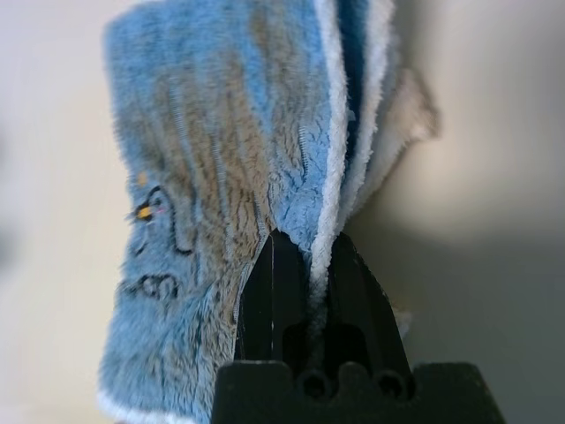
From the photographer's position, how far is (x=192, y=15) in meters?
0.139

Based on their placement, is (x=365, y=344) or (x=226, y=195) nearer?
(x=365, y=344)

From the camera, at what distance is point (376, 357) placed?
72mm

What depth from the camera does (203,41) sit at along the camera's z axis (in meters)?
0.137

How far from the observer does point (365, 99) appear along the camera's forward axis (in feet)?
0.343

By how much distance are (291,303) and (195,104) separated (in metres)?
0.096

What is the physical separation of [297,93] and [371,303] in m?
0.074

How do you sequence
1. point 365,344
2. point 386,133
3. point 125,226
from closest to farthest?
point 365,344 → point 386,133 → point 125,226

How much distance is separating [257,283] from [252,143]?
2.33 inches

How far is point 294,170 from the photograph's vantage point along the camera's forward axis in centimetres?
11.8

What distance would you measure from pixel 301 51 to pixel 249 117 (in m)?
0.030

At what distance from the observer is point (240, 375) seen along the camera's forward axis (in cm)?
6.3

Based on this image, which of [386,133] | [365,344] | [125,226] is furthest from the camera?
[125,226]

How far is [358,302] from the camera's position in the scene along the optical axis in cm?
8.3

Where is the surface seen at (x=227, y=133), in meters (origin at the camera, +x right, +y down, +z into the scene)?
(-0.020, -0.031, 0.137)

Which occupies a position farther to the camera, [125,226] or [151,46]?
[125,226]

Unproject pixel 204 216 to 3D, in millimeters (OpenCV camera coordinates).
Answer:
(-30, 2, 140)

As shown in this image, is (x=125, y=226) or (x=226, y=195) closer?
(x=226, y=195)

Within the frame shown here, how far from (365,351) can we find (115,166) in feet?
0.621

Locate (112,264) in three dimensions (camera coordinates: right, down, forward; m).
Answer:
(-0.101, 0.032, 0.212)

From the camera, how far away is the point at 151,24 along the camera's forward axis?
0.482ft

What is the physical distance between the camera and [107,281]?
21.5 cm
